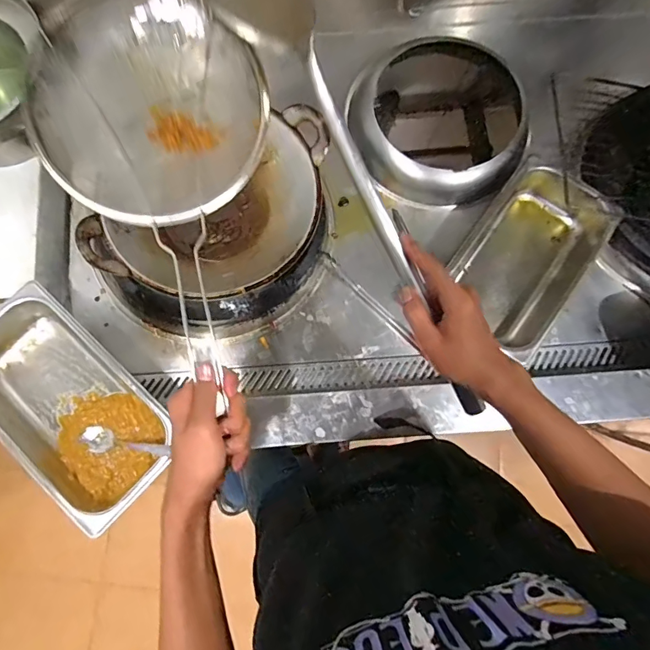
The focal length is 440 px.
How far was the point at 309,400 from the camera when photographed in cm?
65.8

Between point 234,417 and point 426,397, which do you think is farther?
point 426,397

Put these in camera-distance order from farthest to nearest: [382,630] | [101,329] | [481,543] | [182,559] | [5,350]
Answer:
[101,329] > [5,350] > [481,543] > [182,559] > [382,630]

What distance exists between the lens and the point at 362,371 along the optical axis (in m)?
0.720

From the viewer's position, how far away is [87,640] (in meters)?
1.252

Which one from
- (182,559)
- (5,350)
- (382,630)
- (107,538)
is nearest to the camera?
(382,630)

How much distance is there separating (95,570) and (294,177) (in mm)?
1369

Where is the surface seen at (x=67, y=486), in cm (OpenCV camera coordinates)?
(-36.2, 22.7, 57.9)

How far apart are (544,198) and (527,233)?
6.4 cm

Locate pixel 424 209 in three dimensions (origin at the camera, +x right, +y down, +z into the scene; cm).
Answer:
(17.1, -20.3, 79.0)

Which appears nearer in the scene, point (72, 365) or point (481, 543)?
point (481, 543)

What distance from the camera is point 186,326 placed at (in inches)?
25.48

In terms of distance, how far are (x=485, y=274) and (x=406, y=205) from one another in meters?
0.182

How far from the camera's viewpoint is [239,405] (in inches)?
16.14

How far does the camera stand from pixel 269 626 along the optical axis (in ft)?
1.411

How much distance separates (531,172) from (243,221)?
19.03 inches

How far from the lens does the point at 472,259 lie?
30.33 inches

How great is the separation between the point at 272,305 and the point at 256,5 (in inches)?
18.67

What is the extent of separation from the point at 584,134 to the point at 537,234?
180mm

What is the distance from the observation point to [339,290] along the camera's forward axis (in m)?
0.742

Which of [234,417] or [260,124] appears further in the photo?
[260,124]

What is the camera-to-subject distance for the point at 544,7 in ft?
3.060

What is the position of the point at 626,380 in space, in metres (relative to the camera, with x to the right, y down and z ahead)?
(0.446, 0.083, 0.707)
